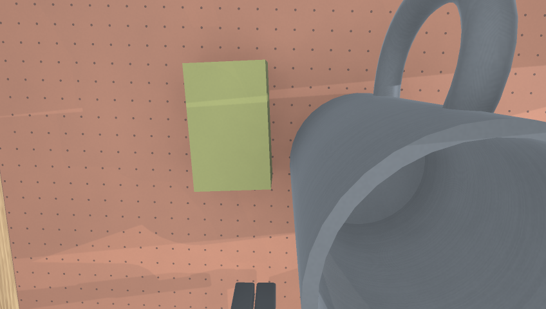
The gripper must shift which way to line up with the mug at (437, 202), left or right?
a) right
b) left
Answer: a
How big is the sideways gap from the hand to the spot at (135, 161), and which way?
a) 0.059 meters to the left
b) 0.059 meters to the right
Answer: a
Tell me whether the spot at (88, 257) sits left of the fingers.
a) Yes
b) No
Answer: a
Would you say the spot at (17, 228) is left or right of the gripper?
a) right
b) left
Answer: b
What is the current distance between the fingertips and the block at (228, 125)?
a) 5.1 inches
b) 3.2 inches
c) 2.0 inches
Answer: b
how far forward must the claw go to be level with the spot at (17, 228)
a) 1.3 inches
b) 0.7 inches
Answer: b
